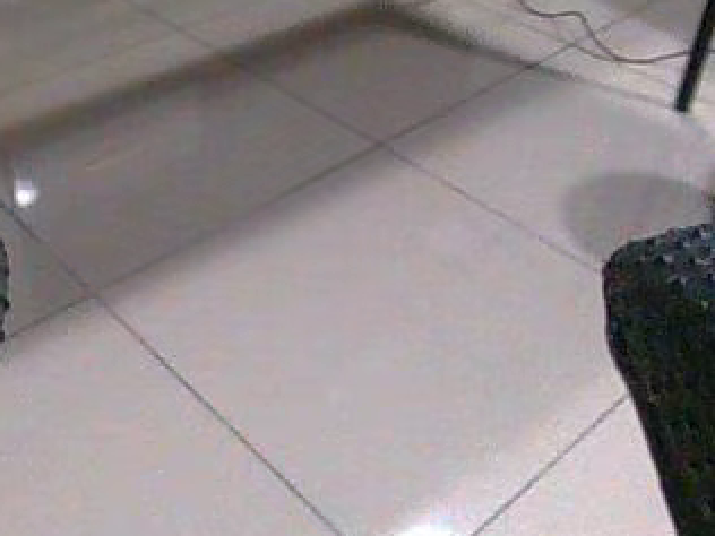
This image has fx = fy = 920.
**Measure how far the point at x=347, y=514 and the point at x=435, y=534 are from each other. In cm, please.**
8.5 centimetres.

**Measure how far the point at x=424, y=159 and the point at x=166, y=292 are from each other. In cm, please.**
46.0 centimetres.

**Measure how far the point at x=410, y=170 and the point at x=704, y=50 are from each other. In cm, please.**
50.4 centimetres.

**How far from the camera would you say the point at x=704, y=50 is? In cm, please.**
145.6 centimetres.

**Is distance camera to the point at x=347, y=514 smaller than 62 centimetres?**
No.

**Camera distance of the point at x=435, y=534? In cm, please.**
91.7 centimetres.

